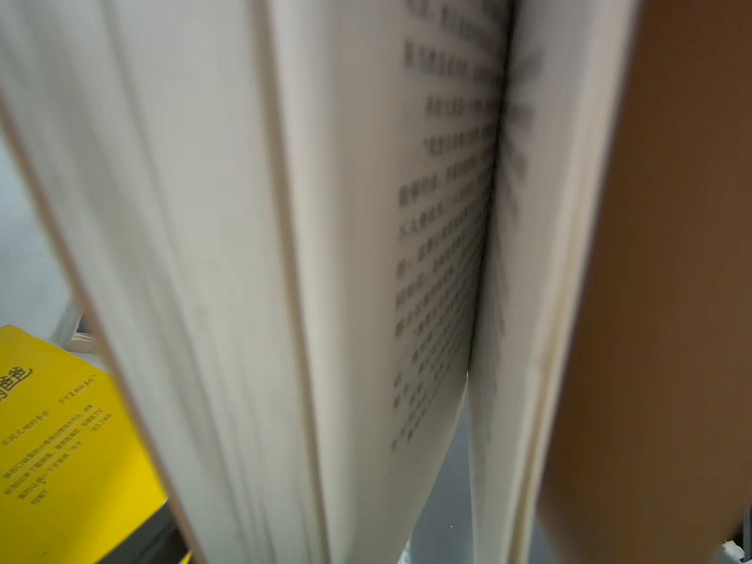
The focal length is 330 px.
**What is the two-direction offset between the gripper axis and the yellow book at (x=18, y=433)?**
246 millimeters left / 94 millimeters down

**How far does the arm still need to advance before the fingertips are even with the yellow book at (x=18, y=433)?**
~83 millimeters

